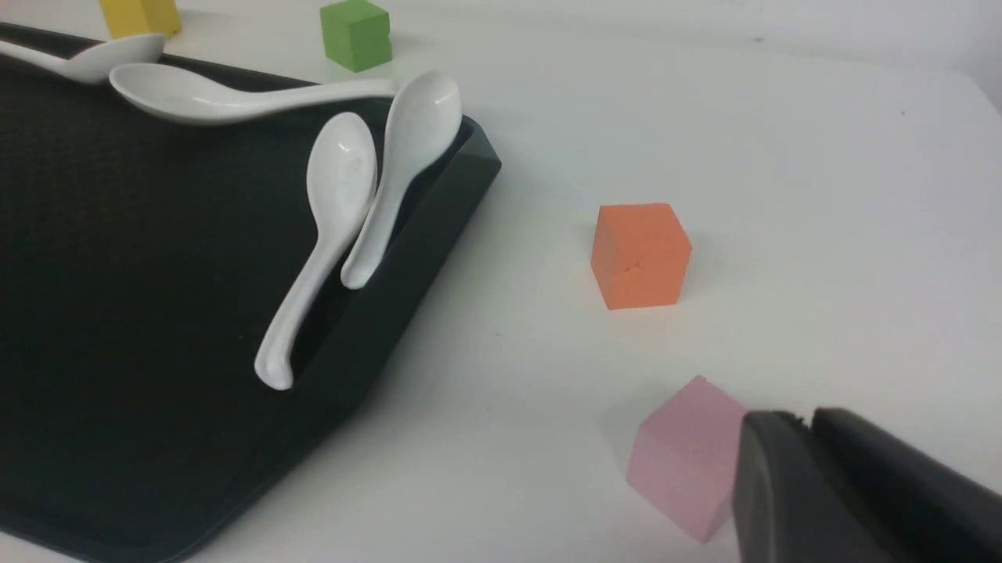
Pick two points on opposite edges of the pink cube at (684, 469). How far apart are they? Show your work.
Actual size: about 4.6 cm
Opposite edges: (654, 506), (740, 403)
Apparent size = sqrt((740 - 654)^2 + (506 - 403)^2) = 134 px
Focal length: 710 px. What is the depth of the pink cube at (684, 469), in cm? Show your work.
Depth = focal length * actual size / apparent size = 710 * 4.6 / 134 = 24.4 cm
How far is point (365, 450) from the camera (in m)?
0.26
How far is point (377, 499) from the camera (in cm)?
24.7
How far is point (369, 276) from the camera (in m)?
0.30
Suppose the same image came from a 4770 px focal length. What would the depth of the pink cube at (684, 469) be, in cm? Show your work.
Depth = focal length * actual size / apparent size = 4770 * 4.6 / 134 = 163.7 cm
